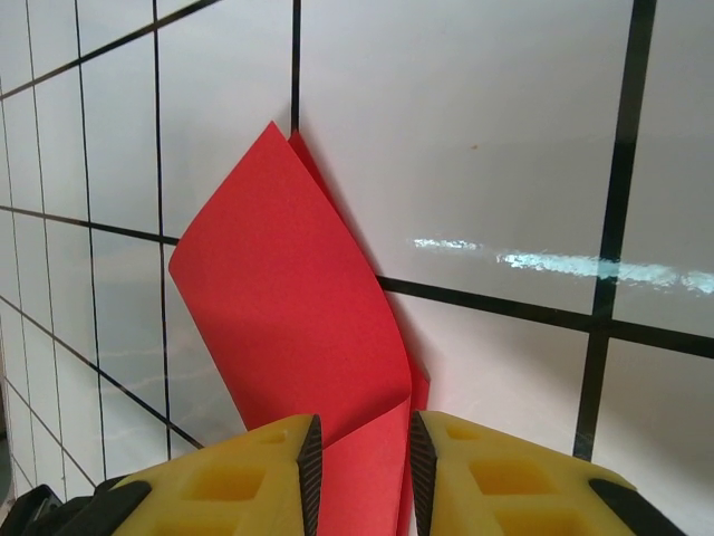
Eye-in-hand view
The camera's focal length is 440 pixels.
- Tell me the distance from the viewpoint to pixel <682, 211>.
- Around 8.3cm
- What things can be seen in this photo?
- Gripper fingers, folded paper, tiled surface
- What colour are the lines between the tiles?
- Black
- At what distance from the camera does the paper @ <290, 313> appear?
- Around 15.7cm
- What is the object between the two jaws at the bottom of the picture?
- A folded sheet of paper
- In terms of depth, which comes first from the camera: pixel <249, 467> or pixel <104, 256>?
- Pixel <249, 467>
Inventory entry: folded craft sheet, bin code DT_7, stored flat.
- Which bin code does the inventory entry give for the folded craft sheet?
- The bin code for the folded craft sheet is DT_7.
